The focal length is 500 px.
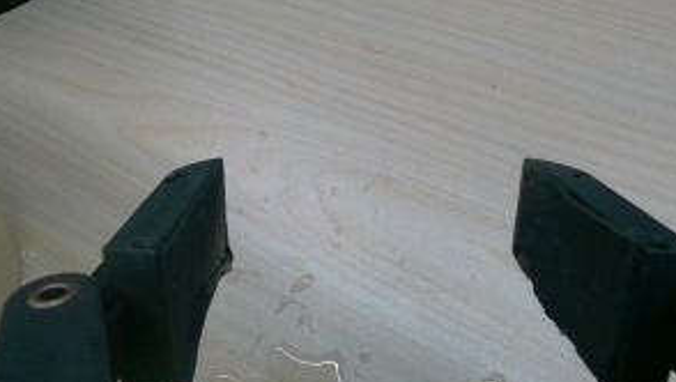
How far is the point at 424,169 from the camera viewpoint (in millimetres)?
199

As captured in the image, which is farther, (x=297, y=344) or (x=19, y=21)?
(x=19, y=21)

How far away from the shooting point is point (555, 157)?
0.672 ft

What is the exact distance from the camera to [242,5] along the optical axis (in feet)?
0.879

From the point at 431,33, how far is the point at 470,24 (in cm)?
2.3

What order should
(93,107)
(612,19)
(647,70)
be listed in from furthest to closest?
(612,19) → (647,70) → (93,107)

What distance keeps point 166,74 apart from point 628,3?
255 millimetres

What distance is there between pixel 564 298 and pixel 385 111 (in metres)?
0.144

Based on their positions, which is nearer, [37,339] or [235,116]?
[37,339]

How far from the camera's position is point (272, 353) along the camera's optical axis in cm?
15.4

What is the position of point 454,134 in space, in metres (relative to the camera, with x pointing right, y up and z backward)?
(0.049, 0.024, -0.211)

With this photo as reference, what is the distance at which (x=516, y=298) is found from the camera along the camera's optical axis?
0.547 feet

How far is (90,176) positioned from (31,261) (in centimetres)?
3.9

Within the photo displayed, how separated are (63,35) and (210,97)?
9.6 cm

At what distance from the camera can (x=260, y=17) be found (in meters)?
0.261

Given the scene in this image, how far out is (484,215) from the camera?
18.7cm

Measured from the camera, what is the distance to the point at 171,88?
0.225m

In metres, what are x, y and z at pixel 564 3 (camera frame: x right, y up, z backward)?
(0.127, 0.105, -0.275)

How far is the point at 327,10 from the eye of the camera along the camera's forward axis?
0.266m

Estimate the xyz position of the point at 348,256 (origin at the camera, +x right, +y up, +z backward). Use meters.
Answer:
(0.003, -0.022, -0.174)

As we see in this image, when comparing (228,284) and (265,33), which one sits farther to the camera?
(265,33)

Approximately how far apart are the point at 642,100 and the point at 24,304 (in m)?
0.249

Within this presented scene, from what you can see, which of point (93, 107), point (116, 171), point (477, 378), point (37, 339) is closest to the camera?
point (37, 339)
